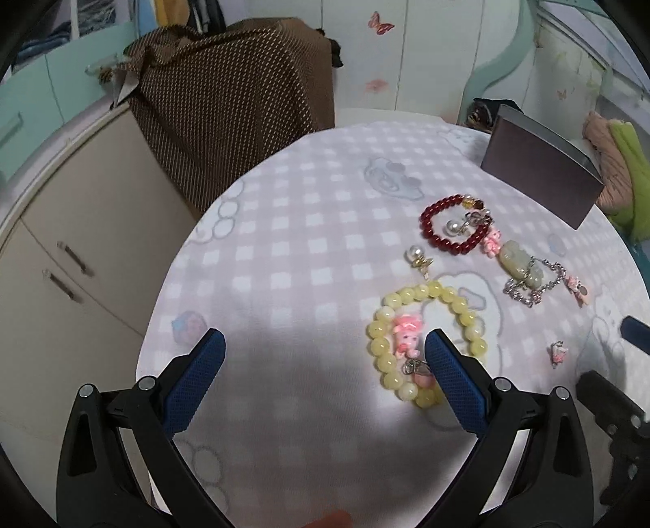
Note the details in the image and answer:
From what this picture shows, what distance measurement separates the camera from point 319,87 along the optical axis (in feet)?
2.05

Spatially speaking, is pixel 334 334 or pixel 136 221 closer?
pixel 334 334

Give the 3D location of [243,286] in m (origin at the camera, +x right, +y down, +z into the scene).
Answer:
(-0.049, 0.015, 0.144)

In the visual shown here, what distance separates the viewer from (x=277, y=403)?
0.10m

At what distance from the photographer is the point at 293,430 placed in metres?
0.10

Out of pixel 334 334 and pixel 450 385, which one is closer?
pixel 450 385

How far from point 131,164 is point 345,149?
634 mm

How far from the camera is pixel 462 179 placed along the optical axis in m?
0.21

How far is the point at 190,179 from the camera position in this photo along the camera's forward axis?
68.9 cm

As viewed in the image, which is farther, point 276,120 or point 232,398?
point 276,120

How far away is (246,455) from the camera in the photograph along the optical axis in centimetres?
8.6

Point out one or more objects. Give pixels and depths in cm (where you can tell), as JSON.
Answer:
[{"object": "pink charm", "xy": [406, 335], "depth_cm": 12.3}, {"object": "red bracelet", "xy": [451, 228]}, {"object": "yellow bead bracelet", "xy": [427, 341]}]

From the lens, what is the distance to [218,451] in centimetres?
8.6

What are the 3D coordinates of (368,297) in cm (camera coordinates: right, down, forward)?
(2.4, 2.0, 13.8)

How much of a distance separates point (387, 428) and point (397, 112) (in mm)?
1389

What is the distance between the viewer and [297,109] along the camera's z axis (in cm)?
49.1

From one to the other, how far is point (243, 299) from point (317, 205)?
90mm

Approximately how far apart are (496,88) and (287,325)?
1.57 m
